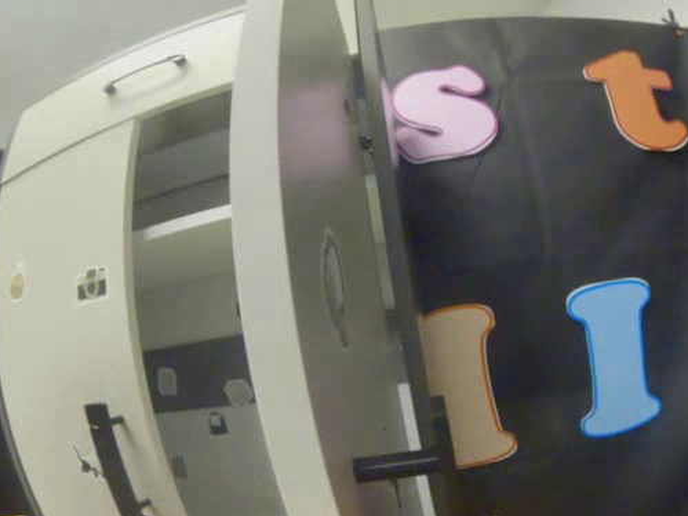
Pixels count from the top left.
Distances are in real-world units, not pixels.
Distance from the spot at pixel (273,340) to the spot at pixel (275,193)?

0.045 m.

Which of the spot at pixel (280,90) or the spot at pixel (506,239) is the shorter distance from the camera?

The spot at pixel (280,90).

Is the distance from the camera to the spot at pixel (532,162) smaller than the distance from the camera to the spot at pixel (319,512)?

Nope.

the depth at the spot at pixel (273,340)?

0.116 m.

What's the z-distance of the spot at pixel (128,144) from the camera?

0.407 m.

